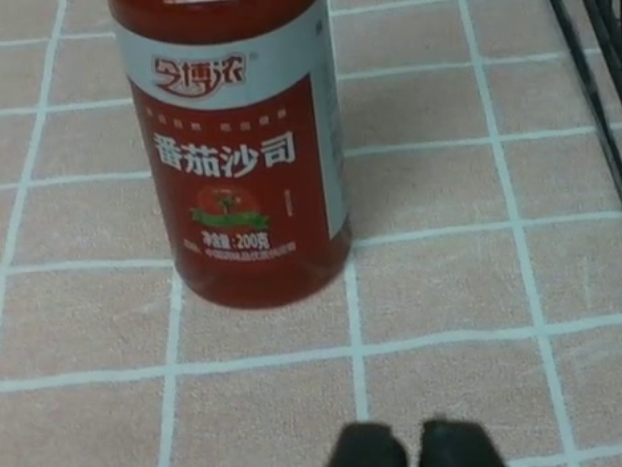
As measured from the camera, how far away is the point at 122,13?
0.266m

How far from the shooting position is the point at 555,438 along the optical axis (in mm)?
279

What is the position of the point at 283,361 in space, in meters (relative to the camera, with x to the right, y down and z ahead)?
(-0.007, 0.032, 0.304)

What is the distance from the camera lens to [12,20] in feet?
1.414

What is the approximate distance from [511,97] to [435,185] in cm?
4.7

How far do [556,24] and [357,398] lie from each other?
171 mm

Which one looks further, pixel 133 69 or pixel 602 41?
pixel 602 41

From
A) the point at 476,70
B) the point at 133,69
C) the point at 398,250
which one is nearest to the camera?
the point at 133,69

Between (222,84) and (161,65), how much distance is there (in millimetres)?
14

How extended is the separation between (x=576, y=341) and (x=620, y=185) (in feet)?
0.204

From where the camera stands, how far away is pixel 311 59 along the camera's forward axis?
278 millimetres

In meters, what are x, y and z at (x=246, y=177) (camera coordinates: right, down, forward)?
(-0.015, -0.014, 0.288)

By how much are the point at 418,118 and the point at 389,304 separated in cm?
7.9

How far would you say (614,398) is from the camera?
0.286 m

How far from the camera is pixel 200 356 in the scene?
12.13 inches

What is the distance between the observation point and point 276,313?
317mm

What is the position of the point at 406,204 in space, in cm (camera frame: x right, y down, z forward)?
(2.7, -0.8, 34.3)

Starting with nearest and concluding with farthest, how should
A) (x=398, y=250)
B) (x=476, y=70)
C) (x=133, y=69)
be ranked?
(x=133, y=69)
(x=398, y=250)
(x=476, y=70)

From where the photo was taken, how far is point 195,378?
0.303 metres

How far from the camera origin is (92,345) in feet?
1.032

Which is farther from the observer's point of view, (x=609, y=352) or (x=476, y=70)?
(x=476, y=70)

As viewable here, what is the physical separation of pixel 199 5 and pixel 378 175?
0.111 metres
